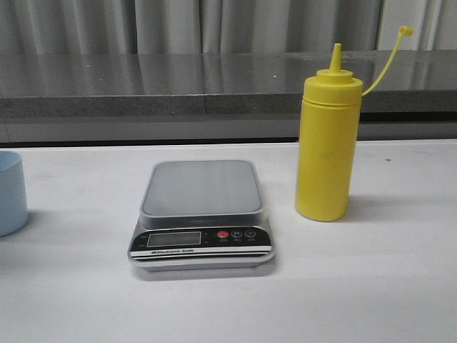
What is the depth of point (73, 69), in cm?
129.2
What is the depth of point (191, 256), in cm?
33.6
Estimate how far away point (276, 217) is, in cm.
43.3
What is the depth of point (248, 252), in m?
0.35
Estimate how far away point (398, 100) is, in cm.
63.0
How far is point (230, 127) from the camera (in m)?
0.67
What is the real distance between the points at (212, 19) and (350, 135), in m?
0.93
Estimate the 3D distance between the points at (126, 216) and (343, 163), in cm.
26.8
